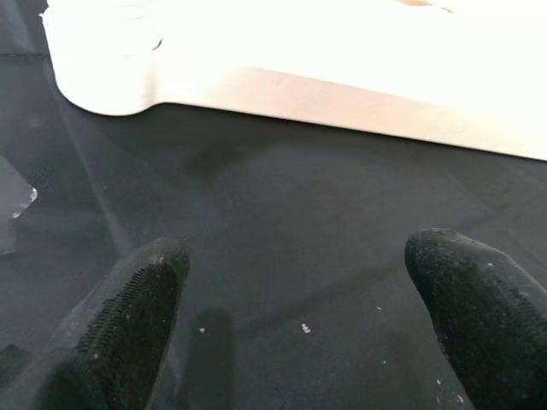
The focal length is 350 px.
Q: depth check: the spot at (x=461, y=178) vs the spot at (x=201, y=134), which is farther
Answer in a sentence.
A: Depth comparison of the spot at (x=461, y=178) and the spot at (x=201, y=134): the farther is the spot at (x=461, y=178).
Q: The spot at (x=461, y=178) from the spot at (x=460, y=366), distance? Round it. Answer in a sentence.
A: The spot at (x=461, y=178) and the spot at (x=460, y=366) sit about 26 centimeters from each other.
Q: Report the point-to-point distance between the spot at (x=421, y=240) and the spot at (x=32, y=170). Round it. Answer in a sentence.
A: The distance from the spot at (x=421, y=240) to the spot at (x=32, y=170) is 18 centimeters.
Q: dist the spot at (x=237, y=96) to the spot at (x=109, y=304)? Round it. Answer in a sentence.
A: The spot at (x=109, y=304) lies at a distance from the spot at (x=237, y=96) of about 19 centimeters.
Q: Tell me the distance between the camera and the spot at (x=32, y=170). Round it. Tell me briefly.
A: The spot at (x=32, y=170) is at a depth of 18 centimeters.
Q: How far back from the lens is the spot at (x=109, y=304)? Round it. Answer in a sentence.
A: Along the camera's viewing axis, the spot at (x=109, y=304) is 7 centimeters out.
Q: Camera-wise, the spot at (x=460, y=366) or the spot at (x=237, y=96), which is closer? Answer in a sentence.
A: Of the spot at (x=460, y=366) and the spot at (x=237, y=96), the camera is closer to the spot at (x=460, y=366).
